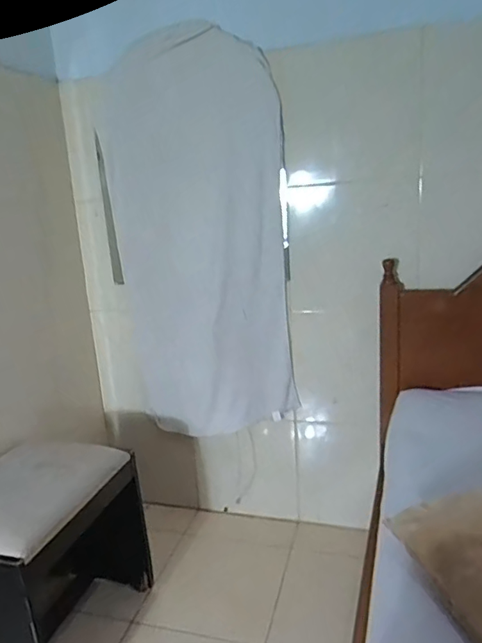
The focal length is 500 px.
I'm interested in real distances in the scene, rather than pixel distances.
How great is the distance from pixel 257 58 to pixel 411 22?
458mm

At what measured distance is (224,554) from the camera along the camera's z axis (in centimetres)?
177.3

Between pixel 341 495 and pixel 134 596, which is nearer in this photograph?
pixel 134 596

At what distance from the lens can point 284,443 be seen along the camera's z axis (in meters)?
1.85

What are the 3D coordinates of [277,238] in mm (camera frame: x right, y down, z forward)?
(118, -271, 1627)

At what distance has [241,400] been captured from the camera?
5.937 ft

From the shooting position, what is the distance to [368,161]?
149.5 centimetres

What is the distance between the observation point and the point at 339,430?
5.801 ft

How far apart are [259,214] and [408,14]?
658 mm

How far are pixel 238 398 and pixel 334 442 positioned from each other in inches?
14.91

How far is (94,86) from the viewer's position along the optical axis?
1.61 meters

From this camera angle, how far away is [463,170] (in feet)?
4.41

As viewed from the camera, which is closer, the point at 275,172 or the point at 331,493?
the point at 275,172

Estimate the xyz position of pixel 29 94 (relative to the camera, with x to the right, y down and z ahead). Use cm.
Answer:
(-67.9, -73.0, 160.1)

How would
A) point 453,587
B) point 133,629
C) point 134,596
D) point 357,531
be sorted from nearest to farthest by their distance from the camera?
point 453,587
point 133,629
point 134,596
point 357,531

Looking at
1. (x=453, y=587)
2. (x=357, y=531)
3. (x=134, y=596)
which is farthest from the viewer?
(x=357, y=531)

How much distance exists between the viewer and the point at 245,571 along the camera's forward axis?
1760mm

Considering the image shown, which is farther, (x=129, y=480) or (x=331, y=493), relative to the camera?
(x=331, y=493)

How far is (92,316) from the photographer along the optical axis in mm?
1915

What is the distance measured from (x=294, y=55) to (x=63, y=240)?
39.40 inches

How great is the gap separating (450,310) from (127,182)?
1.17 metres

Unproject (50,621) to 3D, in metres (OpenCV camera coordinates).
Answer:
(-0.585, 0.920, 1.529)

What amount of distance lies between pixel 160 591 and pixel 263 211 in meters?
1.27
